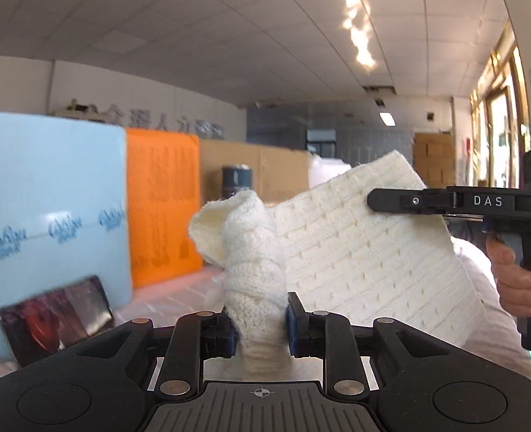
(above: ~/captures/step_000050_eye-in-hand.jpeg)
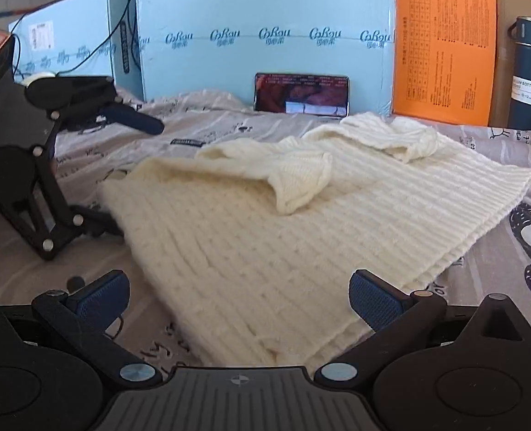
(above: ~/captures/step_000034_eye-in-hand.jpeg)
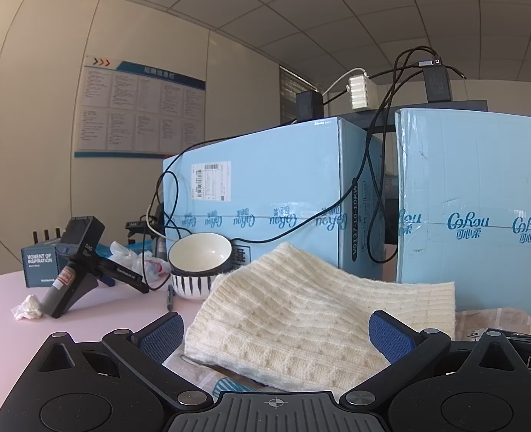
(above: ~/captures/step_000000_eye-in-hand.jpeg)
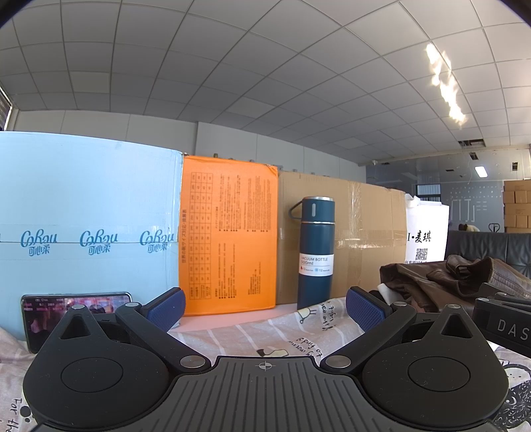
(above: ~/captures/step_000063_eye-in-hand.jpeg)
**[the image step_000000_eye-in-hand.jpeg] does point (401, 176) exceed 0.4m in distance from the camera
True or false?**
False.

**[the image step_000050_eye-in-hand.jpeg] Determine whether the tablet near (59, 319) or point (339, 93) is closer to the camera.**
The tablet near (59, 319) is closer.

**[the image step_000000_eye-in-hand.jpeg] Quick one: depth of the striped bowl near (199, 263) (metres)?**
Around 0.47m.

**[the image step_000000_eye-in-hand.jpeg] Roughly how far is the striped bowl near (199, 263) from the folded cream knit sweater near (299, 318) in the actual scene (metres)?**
That's roughly 0.27m.

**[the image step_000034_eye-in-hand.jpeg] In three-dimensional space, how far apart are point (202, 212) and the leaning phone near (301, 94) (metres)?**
About 0.39m, straight-line.

